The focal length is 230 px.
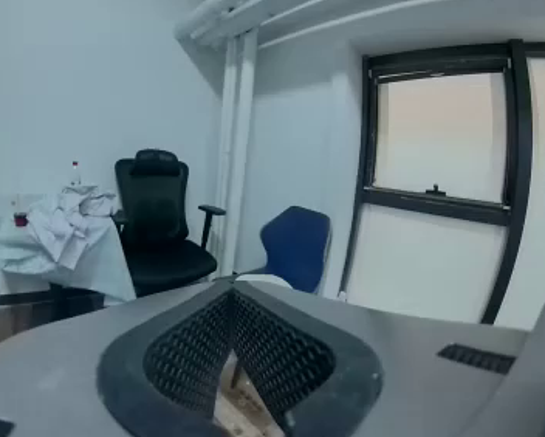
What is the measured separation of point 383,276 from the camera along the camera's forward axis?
150.0 centimetres

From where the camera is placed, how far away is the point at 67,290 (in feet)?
3.936

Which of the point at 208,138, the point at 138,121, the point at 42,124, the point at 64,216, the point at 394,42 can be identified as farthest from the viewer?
the point at 208,138

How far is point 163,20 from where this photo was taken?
1.158 m

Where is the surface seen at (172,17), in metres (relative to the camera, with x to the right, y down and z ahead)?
(-0.678, -1.451, 1.198)

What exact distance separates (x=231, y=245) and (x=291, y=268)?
21.09 inches

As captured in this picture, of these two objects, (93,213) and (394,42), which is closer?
(93,213)

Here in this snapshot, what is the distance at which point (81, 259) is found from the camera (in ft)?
2.592

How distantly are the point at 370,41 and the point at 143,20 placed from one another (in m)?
1.480

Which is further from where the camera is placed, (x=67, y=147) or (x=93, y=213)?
(x=67, y=147)

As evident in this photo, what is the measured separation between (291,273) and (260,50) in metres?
1.537

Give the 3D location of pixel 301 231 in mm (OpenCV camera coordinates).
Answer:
(146, 68, 1223)

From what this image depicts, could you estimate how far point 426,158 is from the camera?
1.260 m

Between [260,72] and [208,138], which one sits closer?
[260,72]

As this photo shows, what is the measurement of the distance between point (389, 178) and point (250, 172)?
0.938 meters

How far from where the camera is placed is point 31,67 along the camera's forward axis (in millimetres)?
667

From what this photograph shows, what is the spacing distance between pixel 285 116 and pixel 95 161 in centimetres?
125.8

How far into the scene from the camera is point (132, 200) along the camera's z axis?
50.59 inches

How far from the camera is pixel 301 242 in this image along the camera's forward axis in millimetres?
1209

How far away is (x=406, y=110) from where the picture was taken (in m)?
1.268

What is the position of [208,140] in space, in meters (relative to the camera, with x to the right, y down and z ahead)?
(-0.503, -0.618, 1.734)

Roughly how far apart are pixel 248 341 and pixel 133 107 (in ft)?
5.286

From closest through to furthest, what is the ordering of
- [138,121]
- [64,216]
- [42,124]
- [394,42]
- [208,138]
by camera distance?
[64,216], [42,124], [394,42], [138,121], [208,138]
